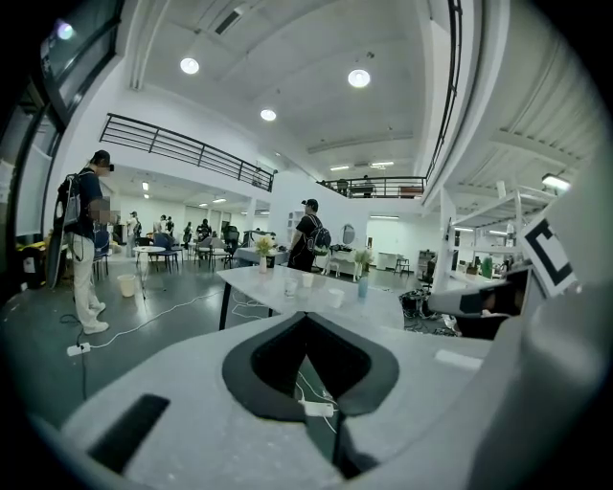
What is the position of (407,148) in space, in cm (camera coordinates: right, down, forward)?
(406.9, -379.8, 450.2)

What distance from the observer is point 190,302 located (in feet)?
4.768

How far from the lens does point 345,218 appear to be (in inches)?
148.71

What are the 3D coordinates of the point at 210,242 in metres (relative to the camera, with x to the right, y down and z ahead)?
(-2.150, 0.000, 2.869)

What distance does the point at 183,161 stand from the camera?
257.2 cm

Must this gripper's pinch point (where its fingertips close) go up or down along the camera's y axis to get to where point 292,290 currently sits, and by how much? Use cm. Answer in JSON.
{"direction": "down", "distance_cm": 16.0}

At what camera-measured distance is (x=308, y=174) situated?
6.351 metres

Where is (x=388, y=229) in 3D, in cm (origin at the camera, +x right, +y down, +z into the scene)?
(280.2, -46.1, 454.6)

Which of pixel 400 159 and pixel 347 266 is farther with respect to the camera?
pixel 400 159

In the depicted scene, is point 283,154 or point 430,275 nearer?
point 430,275

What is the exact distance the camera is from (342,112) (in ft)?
11.750

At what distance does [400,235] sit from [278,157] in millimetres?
5422

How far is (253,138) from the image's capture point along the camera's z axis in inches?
158.07

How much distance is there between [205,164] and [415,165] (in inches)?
301.54

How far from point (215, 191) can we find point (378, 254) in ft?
18.260

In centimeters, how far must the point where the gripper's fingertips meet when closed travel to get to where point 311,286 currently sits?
76.1

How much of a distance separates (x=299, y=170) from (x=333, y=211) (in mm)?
3506

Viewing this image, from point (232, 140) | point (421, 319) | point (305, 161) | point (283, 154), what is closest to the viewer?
point (421, 319)

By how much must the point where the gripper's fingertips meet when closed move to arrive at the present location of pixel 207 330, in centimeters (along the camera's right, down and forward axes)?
(-95.7, 79.1, 98.1)

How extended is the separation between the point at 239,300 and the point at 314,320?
6.760 feet

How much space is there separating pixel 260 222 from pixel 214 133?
3295mm

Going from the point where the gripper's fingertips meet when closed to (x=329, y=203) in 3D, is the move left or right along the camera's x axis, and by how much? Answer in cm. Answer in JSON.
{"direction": "right", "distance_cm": 65.2}

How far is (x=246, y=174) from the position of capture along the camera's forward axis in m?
4.181

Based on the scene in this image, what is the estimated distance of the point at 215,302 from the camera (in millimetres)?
1614

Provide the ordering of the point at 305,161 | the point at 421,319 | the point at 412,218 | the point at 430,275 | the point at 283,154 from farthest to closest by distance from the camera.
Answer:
the point at 305,161
the point at 283,154
the point at 412,218
the point at 430,275
the point at 421,319

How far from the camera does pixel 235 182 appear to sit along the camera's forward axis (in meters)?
3.862

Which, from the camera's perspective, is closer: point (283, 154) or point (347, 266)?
point (347, 266)
